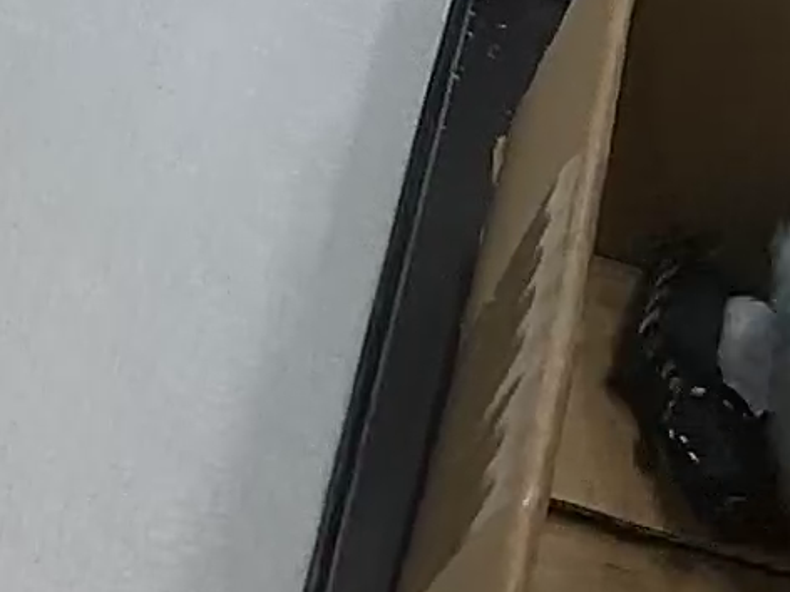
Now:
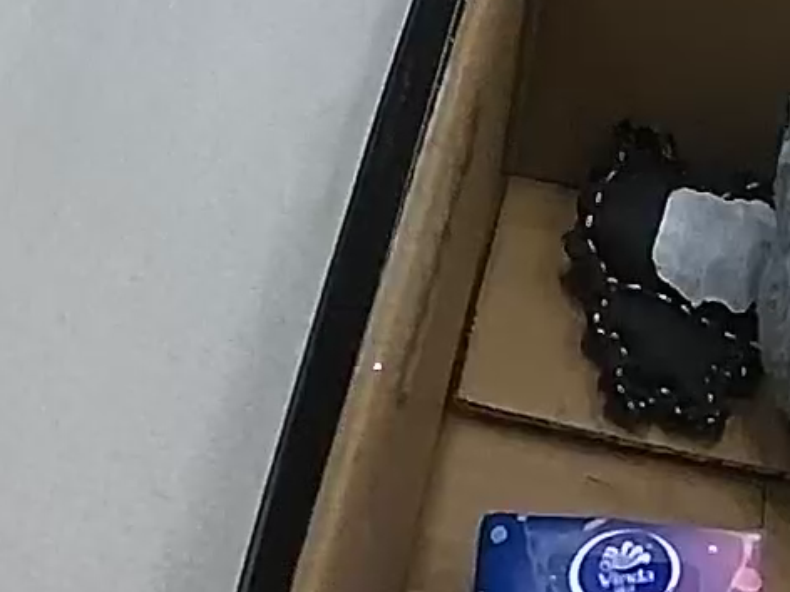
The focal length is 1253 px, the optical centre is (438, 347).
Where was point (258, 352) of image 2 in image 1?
[257, 402]
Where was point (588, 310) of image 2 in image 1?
[621, 392]
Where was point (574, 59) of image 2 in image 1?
[631, 128]
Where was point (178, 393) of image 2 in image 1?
[170, 443]
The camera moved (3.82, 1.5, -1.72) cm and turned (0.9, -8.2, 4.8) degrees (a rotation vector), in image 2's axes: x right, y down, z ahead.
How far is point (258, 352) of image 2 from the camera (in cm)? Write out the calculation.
In image 1: (257, 402)
Lens distortion: small
Without the rotation = (257, 402) rotated by (-0.9, 8.2, -4.8) degrees = (443, 428)
Shift in x = 443 - 258 = 185 px
Pixels from centre = 443 - 438 = 5 px
Depth = (focal length * move right - pixels from centre * move ahead) / shift = (1253 * 3.82 - 5 * (-1.72)) / 185 = (4786.46 - (-8.6)) / 185 = 4795.06 / 185 = 25.9 cm
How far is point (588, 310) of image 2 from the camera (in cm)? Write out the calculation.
In image 1: (621, 392)
Lens distortion: small
Without the rotation = (621, 392) rotated by (-0.9, 8.2, -4.8) degrees = (813, 390)
Shift in x = 813 - 588 = 225 px
Pixels from centre = 813 - 438 = 375 px
Depth = (focal length * move right - pixels from centre * move ahead) / shift = (1253 * 3.82 - 375 * (-1.72)) / 225 = (4786.46 - (-645)) / 225 = 5431.46 / 225 = 24.1 cm
